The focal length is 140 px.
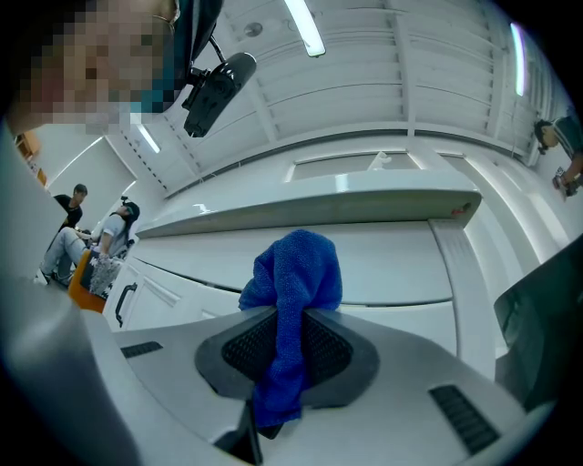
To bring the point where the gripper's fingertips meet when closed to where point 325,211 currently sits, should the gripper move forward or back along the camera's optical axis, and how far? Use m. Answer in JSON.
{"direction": "forward", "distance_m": 0.050}

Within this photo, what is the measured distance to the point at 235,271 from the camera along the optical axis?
0.552 ft

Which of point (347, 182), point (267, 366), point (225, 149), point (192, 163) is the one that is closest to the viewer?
point (267, 366)

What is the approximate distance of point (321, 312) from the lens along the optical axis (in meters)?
0.092

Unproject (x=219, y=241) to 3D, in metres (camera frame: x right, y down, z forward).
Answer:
(-0.119, 0.005, 0.217)

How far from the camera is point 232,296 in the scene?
0.145 m

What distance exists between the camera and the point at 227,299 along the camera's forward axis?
0.472ft

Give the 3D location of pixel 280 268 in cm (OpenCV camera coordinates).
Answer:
(-0.8, 2.3, 10.4)

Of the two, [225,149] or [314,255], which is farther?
[225,149]

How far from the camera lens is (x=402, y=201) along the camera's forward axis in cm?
12.2

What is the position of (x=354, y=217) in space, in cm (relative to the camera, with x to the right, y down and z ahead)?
(7.5, -2.5, 15.2)

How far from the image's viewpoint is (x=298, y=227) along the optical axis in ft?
0.593

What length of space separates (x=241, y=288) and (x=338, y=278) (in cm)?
10.6

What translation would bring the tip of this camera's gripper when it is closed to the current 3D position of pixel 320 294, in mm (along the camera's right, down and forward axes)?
(31, -6, 3)

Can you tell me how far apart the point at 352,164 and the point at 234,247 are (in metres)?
1.567

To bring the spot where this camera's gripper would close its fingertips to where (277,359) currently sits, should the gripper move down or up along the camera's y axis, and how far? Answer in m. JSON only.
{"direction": "down", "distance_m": 0.037}

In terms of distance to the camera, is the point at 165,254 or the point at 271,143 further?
the point at 271,143

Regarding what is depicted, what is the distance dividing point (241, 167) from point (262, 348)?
2637mm

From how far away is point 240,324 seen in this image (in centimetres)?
6.7

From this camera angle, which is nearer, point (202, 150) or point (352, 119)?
point (352, 119)

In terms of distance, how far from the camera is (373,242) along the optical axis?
0.136 metres

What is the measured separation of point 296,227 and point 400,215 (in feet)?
0.424

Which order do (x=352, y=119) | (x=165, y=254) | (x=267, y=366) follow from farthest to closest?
1. (x=352, y=119)
2. (x=165, y=254)
3. (x=267, y=366)

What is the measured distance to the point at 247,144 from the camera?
1974 mm

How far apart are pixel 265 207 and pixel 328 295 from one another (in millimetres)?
124

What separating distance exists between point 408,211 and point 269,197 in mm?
168

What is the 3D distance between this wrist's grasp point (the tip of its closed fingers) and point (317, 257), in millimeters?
47
